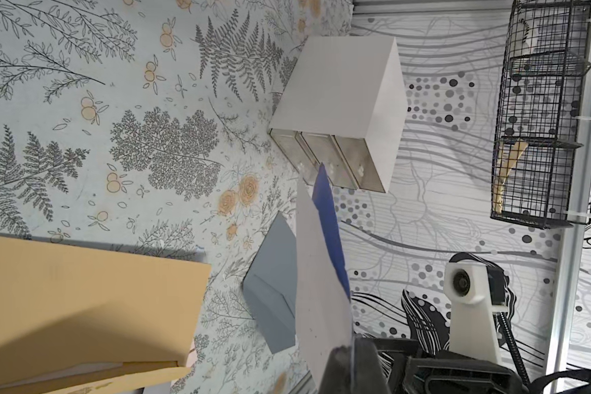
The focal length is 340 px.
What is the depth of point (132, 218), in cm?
31.0
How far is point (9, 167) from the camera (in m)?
0.225
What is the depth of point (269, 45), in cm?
46.0
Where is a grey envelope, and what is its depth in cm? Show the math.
Pixel: (272, 275)
Opposite edges: (269, 229), (269, 348)
Size in pixels = 348 - 229 = 119 px
Actual size ≈ 18.6 cm
Depth = focal length * actual size / size in pixels = 340 * 18.6 / 119 = 53.1 cm
